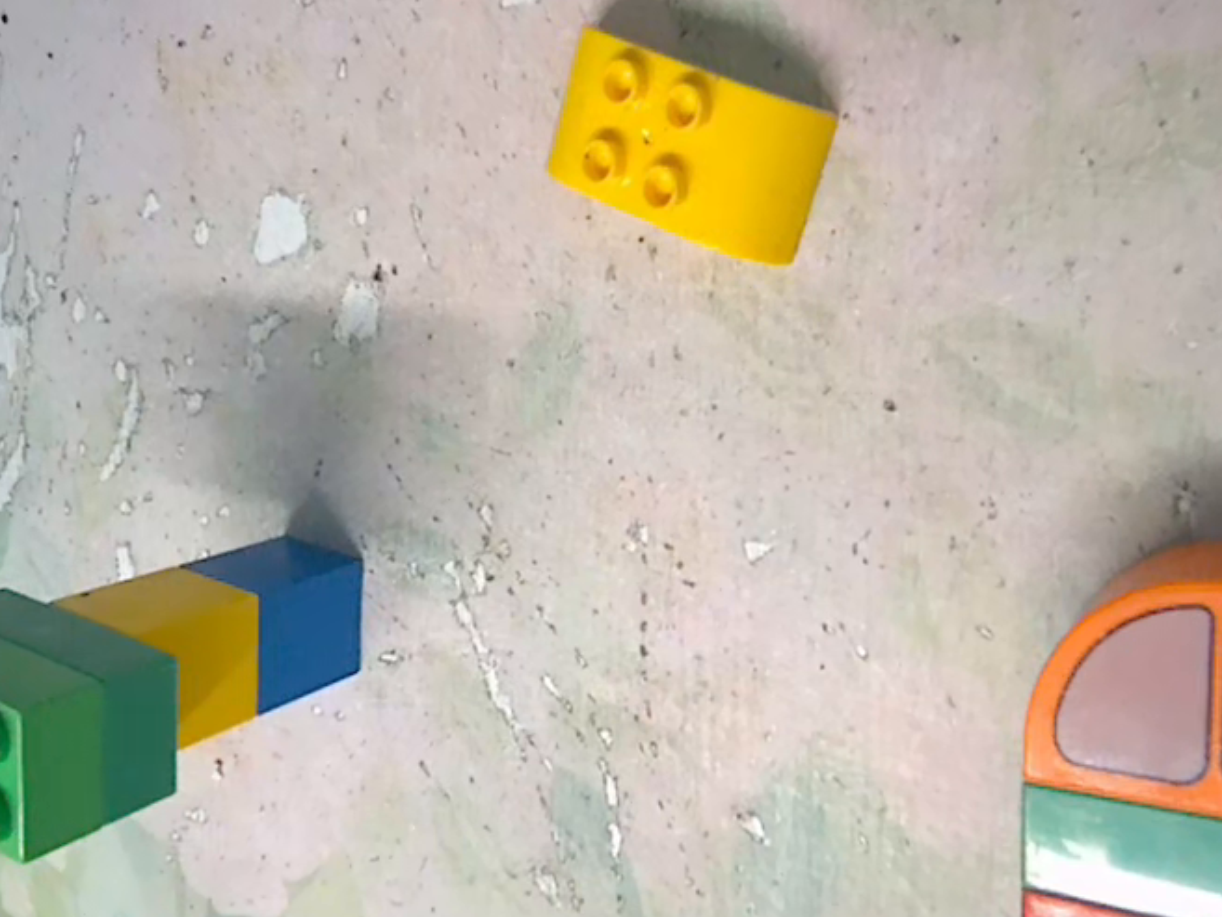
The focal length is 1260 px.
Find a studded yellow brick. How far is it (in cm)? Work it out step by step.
Location: (677, 147)
Edge pixels: (564, 106), (812, 196)
Span in the image = √((812 − 564)² + (196 − 106)²) = 264 px
Physical span ≈ 5.7 cm
Distance from the camera = focal length × physical span ÷ span in the image = 1260 × 5.7 ÷ 264 = 27.2 cm
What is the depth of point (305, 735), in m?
0.372
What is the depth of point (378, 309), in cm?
33.7
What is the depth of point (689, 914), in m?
0.306
